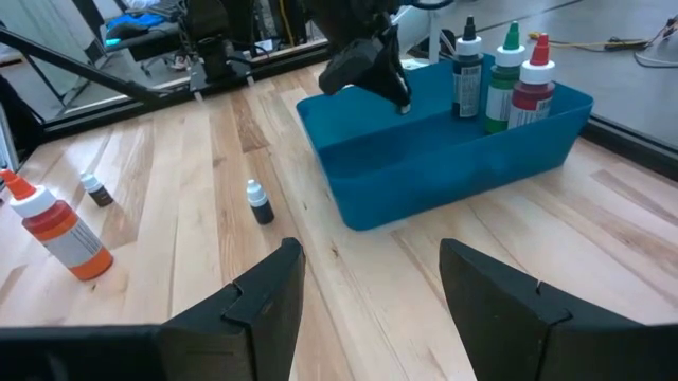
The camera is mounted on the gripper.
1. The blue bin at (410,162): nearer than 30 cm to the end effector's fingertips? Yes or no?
Yes
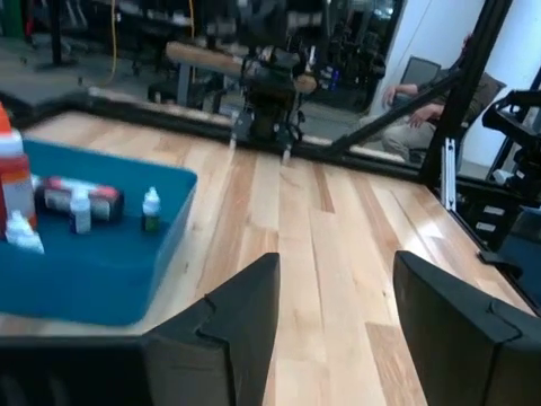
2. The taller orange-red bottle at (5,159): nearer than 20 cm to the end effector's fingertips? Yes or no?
No
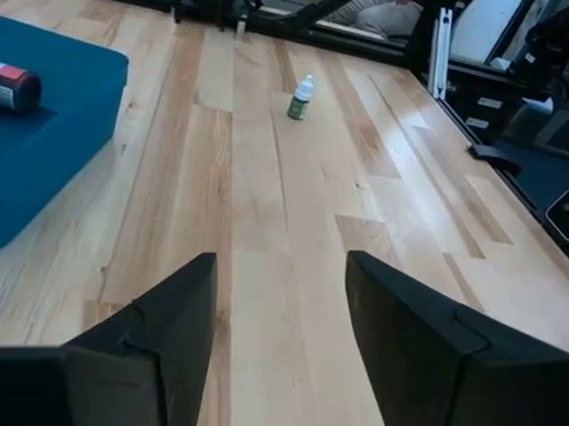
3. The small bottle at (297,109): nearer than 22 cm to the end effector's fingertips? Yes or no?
No
